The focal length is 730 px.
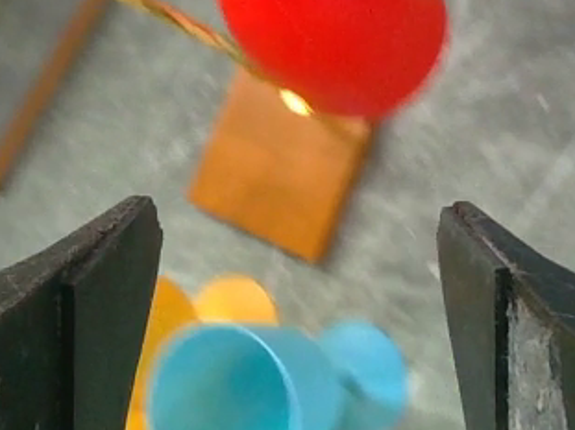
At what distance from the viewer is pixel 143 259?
0.135 meters

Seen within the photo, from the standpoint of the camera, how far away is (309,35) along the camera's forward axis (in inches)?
10.34

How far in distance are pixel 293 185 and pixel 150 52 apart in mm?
197

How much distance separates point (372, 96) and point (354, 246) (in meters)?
0.228

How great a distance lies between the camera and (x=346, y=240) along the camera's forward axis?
1.693 feet

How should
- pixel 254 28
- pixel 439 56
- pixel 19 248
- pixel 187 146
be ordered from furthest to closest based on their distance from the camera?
pixel 19 248 > pixel 187 146 > pixel 439 56 > pixel 254 28

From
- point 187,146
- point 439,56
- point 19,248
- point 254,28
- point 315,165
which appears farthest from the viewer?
point 19,248

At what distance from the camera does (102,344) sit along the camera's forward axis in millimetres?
111

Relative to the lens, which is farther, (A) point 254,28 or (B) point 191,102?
(B) point 191,102

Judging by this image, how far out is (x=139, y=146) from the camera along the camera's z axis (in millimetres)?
613

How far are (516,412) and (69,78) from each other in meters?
0.632

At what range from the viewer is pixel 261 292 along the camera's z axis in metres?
0.542

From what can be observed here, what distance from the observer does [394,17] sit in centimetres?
27.6

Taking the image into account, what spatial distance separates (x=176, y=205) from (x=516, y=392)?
51.5 centimetres

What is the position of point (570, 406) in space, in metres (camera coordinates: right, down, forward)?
(0.026, 0.018, 0.069)

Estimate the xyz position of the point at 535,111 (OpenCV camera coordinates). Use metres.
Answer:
(0.162, -0.067, 0.462)

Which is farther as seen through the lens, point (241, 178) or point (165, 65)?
point (165, 65)

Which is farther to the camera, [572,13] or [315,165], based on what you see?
[315,165]

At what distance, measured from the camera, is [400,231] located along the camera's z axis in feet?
1.635

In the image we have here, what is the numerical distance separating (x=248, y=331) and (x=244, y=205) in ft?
0.626

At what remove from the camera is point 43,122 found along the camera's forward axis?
0.668 metres

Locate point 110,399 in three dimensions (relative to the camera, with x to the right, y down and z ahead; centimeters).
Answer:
(-2.7, 2.8, 11.6)

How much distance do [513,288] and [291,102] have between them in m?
0.444
